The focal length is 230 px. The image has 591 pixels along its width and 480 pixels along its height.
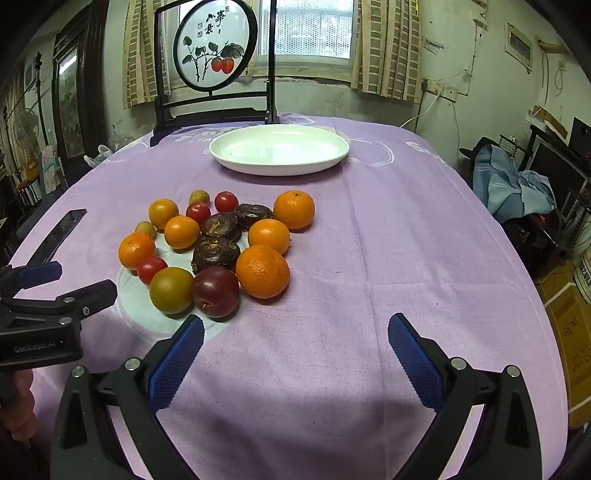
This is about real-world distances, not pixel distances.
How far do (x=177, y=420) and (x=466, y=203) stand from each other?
1.577ft

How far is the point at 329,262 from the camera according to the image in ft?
0.716

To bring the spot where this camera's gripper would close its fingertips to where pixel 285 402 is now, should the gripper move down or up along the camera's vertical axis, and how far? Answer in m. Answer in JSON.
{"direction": "down", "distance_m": 0.062}

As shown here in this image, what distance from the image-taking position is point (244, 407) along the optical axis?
12.2 cm

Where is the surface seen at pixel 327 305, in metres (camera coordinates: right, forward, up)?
(0.025, 0.183, -0.044)

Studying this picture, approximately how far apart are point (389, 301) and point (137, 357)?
21.9 cm

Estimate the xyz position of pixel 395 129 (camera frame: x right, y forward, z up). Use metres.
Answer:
(0.298, 0.569, 0.370)

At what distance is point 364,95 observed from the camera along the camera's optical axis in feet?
3.024

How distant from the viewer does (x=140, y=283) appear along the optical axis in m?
0.186

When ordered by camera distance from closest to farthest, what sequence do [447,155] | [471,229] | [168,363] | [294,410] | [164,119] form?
1. [168,363]
2. [294,410]
3. [471,229]
4. [164,119]
5. [447,155]

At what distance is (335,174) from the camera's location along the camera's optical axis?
13.86 inches

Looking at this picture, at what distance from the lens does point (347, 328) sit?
0.167 m

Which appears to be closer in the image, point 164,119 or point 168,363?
point 168,363

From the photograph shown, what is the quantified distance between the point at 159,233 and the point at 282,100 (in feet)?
3.552

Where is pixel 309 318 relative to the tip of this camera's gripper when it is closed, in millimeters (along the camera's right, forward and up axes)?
(9, 45, -16)

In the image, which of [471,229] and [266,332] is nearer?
[266,332]

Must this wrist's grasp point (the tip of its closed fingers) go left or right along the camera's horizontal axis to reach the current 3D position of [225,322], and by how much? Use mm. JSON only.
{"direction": "left", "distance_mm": 57}

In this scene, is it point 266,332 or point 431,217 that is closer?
point 266,332

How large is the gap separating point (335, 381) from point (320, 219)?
0.596 feet

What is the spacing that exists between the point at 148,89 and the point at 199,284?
1354mm

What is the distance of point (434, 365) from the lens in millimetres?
64

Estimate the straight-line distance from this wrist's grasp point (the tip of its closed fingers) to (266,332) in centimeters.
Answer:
4.9

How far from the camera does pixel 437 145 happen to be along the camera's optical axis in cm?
101.1

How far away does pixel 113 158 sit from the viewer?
424 millimetres

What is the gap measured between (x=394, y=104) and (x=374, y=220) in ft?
3.491

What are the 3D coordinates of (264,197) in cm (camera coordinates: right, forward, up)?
(-4.4, 29.6, 7.3)

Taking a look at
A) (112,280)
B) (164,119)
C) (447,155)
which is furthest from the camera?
(447,155)
